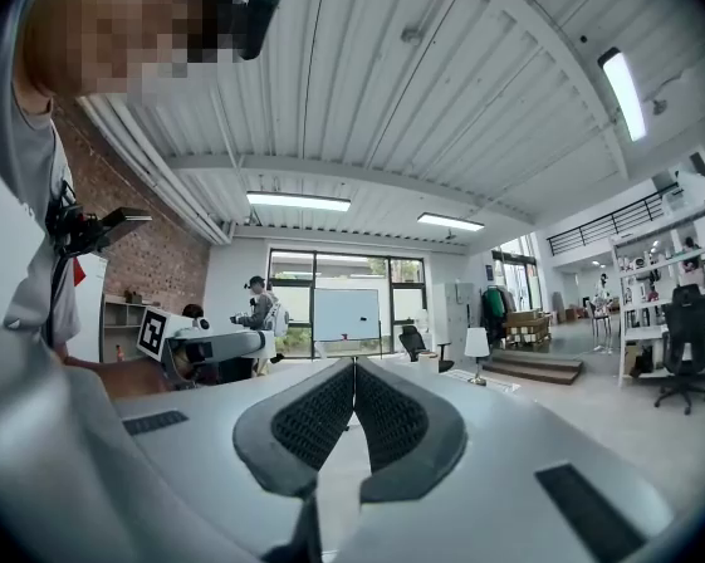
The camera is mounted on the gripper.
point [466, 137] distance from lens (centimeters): 142
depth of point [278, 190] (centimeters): 235
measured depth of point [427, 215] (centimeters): 234
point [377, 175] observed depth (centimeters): 198
